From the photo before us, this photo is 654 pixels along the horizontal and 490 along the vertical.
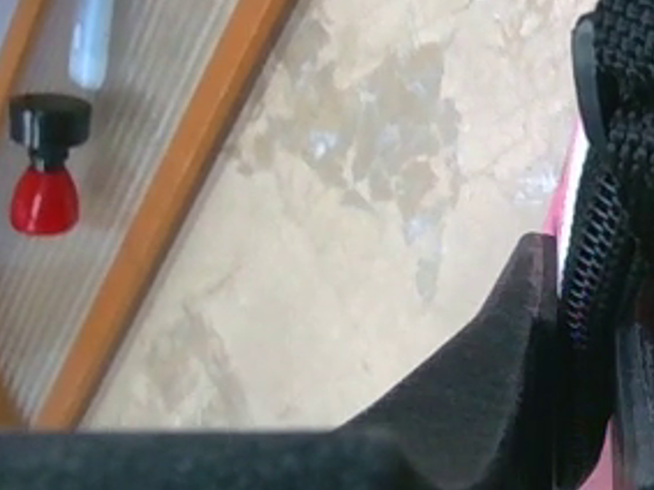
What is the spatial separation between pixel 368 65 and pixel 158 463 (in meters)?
0.439

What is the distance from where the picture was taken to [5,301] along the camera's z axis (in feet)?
2.447

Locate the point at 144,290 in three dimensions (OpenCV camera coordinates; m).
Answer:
(-0.097, 0.024, 0.617)

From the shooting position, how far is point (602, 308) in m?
0.107

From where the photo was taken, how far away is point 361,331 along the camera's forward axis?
19.37 inches

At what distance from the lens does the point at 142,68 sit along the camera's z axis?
0.582 metres

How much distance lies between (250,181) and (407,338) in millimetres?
127

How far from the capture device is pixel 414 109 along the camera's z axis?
44.8 centimetres

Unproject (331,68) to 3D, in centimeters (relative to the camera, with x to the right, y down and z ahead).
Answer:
(0.3, -8.3, 48.5)

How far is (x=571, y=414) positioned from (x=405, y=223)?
0.379m

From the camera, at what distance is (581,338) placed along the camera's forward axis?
0.106 meters

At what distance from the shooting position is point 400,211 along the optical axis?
1.520 feet

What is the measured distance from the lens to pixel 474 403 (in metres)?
0.087

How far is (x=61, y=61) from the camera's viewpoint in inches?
24.65

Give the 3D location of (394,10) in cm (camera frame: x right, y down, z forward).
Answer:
(3.0, -10.4, 44.9)

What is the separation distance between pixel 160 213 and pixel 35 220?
3.27 inches
